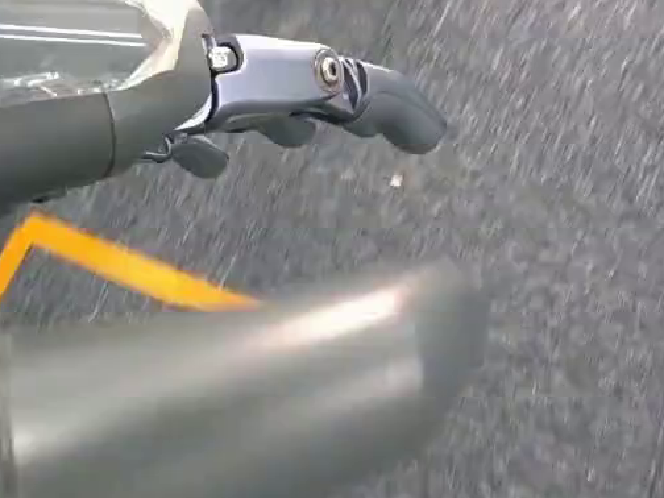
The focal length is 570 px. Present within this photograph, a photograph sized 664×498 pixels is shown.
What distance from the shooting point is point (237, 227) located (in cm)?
59.2

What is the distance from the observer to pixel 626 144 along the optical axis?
0.567 m

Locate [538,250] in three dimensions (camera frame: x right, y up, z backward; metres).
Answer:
(0.194, -0.002, -0.542)

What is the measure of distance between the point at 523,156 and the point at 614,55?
0.149 m

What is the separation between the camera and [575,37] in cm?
61.6

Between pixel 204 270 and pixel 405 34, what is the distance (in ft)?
1.129

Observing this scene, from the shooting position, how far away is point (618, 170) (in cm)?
55.9

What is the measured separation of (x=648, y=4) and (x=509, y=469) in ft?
1.650

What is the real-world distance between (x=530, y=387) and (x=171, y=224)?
0.392 m

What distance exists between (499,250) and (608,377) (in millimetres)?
146

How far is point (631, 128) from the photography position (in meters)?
0.572

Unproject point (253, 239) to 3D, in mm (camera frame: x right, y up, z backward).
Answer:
(-82, 10, -586)

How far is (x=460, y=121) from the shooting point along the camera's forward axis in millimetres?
599

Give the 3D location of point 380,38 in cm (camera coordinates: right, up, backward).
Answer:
(5.3, 23.7, -64.9)

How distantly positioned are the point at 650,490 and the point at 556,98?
0.378 metres

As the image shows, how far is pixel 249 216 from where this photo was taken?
0.594m

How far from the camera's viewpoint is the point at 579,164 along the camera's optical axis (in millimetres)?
566

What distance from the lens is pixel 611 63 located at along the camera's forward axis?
59.9cm
